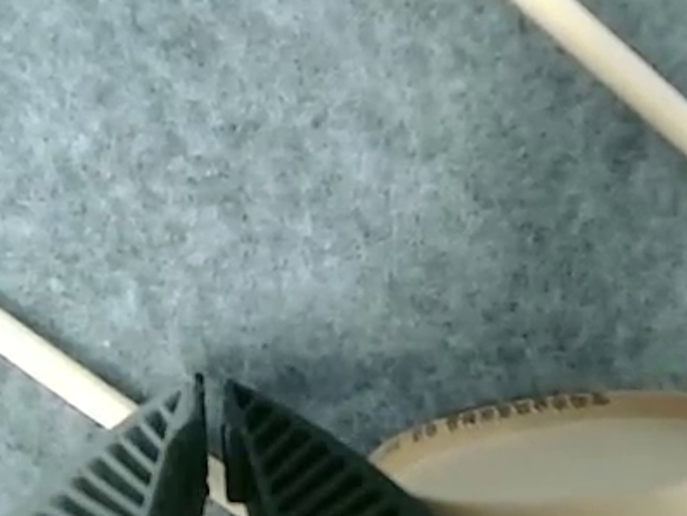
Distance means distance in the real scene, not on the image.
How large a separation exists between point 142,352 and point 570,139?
7.5 cm

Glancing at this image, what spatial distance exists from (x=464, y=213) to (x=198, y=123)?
0.044 m

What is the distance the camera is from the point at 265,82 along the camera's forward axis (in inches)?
4.66

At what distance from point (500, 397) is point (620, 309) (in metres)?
0.024

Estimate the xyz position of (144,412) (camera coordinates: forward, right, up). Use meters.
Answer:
(0.109, -0.028, -0.022)

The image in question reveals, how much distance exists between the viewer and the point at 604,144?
0.127m

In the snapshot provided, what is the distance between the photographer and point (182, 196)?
0.390 feet

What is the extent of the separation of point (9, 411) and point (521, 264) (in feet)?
0.279

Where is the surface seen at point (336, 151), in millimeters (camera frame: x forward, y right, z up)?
(121, -1, 16)

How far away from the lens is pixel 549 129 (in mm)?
125

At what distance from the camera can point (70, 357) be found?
0.394 ft

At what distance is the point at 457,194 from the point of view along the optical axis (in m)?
0.125

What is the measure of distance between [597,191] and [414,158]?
3.0 centimetres

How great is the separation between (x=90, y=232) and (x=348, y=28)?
0.162 feet

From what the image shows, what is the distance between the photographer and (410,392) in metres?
0.128

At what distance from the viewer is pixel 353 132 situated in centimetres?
12.1

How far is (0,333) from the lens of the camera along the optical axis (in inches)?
4.58

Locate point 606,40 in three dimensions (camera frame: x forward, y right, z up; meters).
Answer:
(0.123, 0.039, 0.032)
